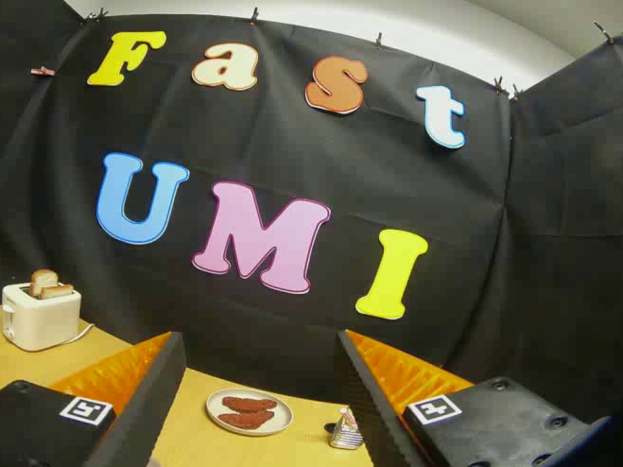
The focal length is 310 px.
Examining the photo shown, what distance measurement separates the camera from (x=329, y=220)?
85.2cm

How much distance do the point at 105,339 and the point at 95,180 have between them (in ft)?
1.927

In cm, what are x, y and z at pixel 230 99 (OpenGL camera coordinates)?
(-24.3, 47.5, -85.4)

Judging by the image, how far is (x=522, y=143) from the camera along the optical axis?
2.908ft

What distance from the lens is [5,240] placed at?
30.10 inches

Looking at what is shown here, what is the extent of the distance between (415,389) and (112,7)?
6.043ft

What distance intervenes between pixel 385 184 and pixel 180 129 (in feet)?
2.127

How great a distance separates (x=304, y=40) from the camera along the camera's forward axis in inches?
34.77

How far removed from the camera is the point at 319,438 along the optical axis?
522 millimetres

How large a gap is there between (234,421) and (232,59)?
3.843 feet

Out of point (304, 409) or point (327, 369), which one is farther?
point (327, 369)

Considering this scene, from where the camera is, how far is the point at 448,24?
982mm

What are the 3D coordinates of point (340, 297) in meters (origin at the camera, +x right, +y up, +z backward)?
(0.084, -0.202, -0.841)

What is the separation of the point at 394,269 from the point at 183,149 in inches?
28.99

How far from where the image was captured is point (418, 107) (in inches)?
35.22

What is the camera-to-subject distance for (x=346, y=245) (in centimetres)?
85.1

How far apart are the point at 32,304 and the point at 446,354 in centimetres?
113.1

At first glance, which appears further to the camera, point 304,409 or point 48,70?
point 48,70

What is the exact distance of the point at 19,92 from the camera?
693mm

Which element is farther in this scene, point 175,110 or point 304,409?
point 175,110

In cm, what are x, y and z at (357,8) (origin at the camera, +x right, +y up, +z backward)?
(24.2, 105.5, -94.9)
